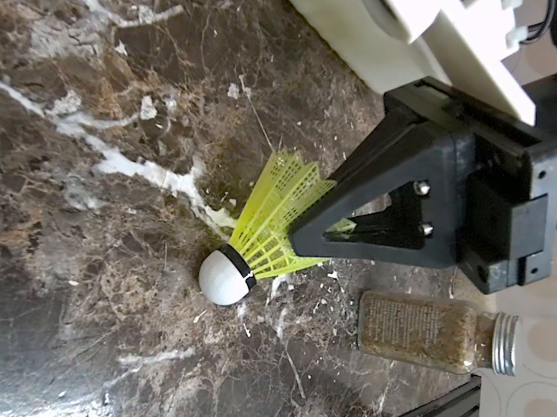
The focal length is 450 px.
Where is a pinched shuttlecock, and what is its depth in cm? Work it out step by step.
Location: (258, 255)
Edge pixels: (239, 300), (319, 173)
Size in pixels = √((319 - 239)² + (300 - 173)²) = 150 px
True size ≈ 7.2 cm
Depth = focal length × true size / size in pixels = 450 × 7.2 / 150 = 21.6 cm
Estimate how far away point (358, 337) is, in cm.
38.0
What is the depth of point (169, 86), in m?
0.215
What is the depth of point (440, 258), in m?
0.218
